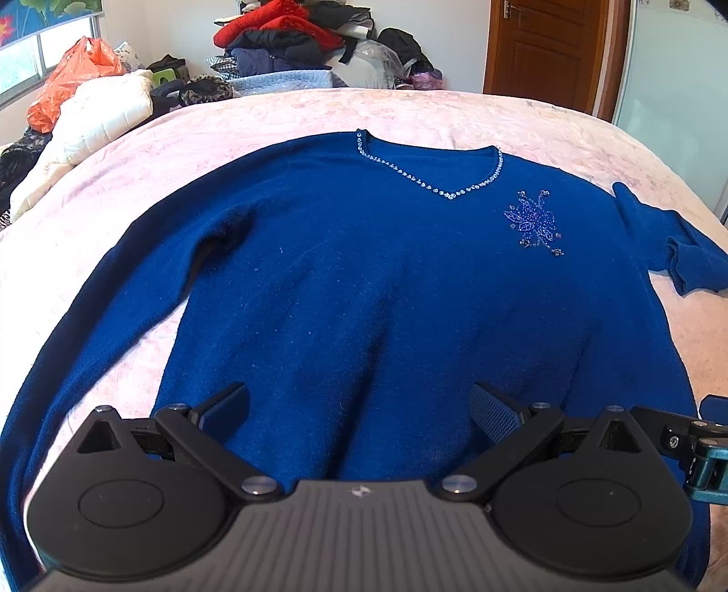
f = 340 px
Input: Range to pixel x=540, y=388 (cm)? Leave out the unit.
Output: 17.8
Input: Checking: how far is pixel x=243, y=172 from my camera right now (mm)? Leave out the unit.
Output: 336
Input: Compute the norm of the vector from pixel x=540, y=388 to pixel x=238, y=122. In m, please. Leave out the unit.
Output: 0.611
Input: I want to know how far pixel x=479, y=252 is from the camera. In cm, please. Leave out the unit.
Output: 25.7
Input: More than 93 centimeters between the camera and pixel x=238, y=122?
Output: no
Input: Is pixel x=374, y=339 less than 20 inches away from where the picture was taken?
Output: yes
